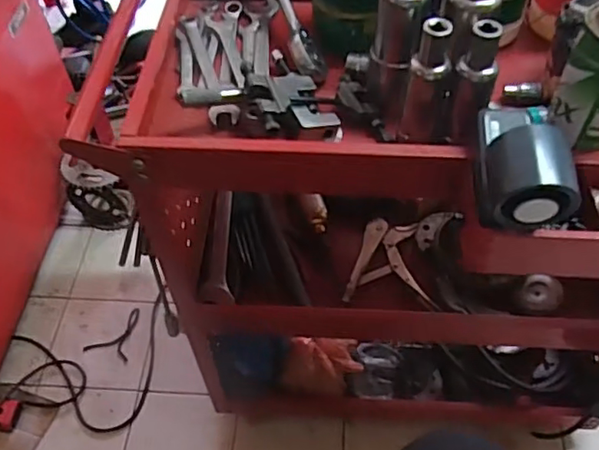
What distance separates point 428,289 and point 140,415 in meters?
0.634

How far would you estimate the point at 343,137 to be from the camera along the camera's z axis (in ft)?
2.040

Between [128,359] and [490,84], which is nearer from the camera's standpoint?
[490,84]

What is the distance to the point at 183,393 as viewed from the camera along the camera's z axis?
114.5cm

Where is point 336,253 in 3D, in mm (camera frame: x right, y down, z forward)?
(57, 45, 888)

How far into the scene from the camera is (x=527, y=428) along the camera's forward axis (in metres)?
1.017

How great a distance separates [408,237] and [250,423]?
19.26 inches

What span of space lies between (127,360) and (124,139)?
0.779 metres

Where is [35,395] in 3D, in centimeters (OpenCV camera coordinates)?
(-51.6, 33.5, 113.4)

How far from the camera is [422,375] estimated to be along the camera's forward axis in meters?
1.057

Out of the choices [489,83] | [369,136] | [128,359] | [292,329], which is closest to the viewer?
[489,83]

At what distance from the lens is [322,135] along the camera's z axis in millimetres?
611

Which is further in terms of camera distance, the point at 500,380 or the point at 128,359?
the point at 128,359

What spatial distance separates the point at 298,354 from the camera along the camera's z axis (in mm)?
984

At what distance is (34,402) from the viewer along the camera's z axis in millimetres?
1127

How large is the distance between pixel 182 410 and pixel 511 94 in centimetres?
83.2

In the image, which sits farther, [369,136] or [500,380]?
[500,380]

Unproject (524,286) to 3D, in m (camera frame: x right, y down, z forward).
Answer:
(0.322, 0.088, 0.830)

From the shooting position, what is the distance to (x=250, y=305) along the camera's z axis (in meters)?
0.824

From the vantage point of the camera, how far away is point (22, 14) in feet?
4.100

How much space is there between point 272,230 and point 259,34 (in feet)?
0.946

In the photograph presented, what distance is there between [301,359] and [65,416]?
493mm

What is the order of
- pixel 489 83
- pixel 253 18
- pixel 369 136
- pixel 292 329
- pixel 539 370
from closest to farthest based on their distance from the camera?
pixel 489 83 < pixel 369 136 < pixel 253 18 < pixel 292 329 < pixel 539 370
